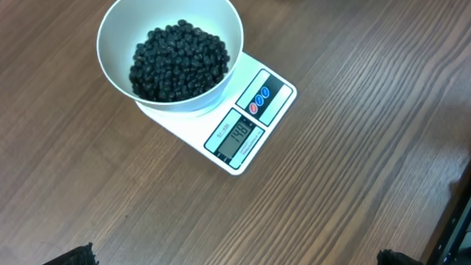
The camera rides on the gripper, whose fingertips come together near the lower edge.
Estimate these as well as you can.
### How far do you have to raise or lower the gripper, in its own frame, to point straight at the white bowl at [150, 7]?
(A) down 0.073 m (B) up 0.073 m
(B)

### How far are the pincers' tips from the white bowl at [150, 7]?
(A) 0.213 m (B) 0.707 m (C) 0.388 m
(C)

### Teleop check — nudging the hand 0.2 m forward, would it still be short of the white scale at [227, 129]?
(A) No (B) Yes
(B)

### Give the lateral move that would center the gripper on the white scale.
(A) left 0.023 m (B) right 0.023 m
(A)

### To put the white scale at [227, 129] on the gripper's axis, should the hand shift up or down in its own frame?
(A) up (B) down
(B)

